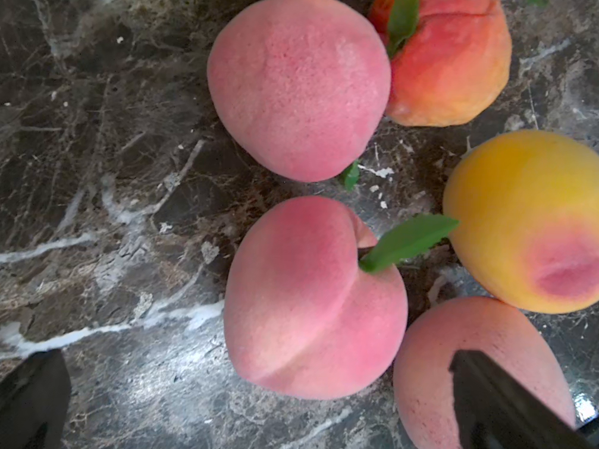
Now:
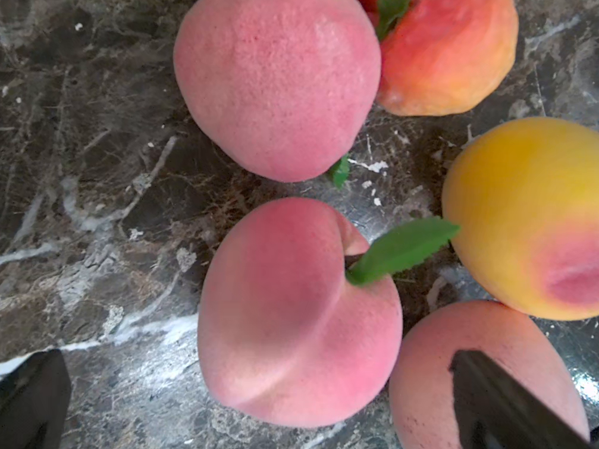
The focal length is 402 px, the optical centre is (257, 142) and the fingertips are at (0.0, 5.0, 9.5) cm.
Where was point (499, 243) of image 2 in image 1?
[494, 239]
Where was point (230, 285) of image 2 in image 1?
[256, 269]
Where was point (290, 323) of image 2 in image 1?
[311, 302]
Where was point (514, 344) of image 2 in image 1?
[507, 333]
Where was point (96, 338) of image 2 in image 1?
[127, 322]
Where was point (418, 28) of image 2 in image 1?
[423, 49]
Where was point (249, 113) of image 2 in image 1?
[277, 119]
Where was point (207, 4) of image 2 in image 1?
[241, 24]
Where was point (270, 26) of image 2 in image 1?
[298, 45]
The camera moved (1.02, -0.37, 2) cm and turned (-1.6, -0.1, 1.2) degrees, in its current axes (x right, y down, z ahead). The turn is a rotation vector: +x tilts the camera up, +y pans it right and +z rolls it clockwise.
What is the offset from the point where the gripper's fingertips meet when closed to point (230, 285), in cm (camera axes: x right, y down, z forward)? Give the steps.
Same point in image 1: (256, 269)
Lens distortion: small
Without the rotation = (256, 269) rotated by (1.6, 0.1, -1.2) degrees = (259, 257)
Disparity in x = 259 − 230 = 29 px
Pixels from centre = 259 − 257 = 2 px
Depth = (focal length × move right − pixels from centre × move ahead) ÷ disparity = (402 × 1.02 − 2 × 2) ÷ 29 = (410.04 − 4) ÷ 29 = 406.04 ÷ 29 = 14.0 cm
Right of the camera ≈ -0.9 cm
Down from the camera ≈ 4.7 cm
From the fingertips = (right, down, depth) − fingertips = (-0.9, 4.7, 14.0) − (0.0, 5.0, 9.5) = (-0.9, -0.3, 4.5) cm
Between the fingers? no
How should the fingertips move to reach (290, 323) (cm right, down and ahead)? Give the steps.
Same point in image 1: (311, 302)
Lens distortion: small
Without the rotation = (311, 302) rotated by (1.6, 0.1, -1.2) degrees = (314, 288)
Disparity in y = 288 − 323 = -35 px
Pixels from centre = 288 − 142 = 146 px
Depth = (focal length × move down − pixels from centre × move ahead) ÷ disparity = (402 × (-0.37) − 146 × 2) ÷ (-35) = (-148.74 − 292) ÷ (-35) = -440.74 ÷ (-35) = 12.6 cm
Right of the camera ≈ 1.1 cm
Down from the camera ≈ 5.3 cm
From the fingertips = (right, down, depth) − fingertips = (1.1, 5.3, 12.6) − (0.0, 5.0, 9.5) = (1.1, 0.3, 3.1) cm
Between the fingers? no
